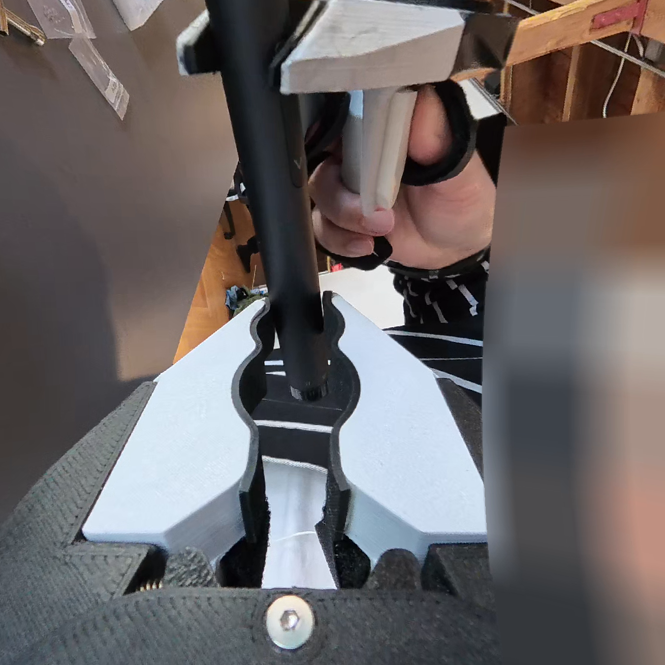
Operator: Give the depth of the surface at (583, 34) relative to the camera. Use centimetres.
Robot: 249.8
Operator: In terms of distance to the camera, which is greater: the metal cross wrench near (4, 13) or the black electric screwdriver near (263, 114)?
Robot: metal cross wrench
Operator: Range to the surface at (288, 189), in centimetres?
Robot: 10.4
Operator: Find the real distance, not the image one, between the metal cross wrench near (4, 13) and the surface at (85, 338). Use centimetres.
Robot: 19.9
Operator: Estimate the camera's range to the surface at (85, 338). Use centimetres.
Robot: 25.7
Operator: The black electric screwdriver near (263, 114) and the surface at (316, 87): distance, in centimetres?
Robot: 1.5
